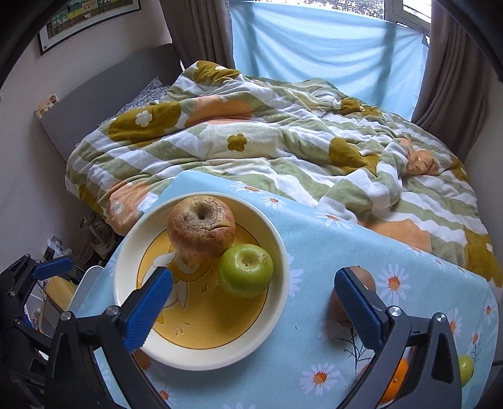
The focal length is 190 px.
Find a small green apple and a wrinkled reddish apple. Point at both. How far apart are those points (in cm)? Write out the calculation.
Small green apple: pixel (246, 269), depth ≈ 15.8 cm
Wrinkled reddish apple: pixel (201, 225), depth ≈ 16.9 cm
Offset in the image plane ≈ 5.4 cm
Depth offset = 16.9 - 15.8 = 1.1 cm
Distance = √(offset in the image plane² + depth offset²) = √(5.4² + 1.1²) = 5.5 cm
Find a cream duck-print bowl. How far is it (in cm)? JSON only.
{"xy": [230, 326], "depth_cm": 16.9}
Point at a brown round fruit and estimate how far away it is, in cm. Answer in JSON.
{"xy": [366, 277], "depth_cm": 16.1}
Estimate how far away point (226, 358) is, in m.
0.130
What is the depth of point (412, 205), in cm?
44.3
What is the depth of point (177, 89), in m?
0.754
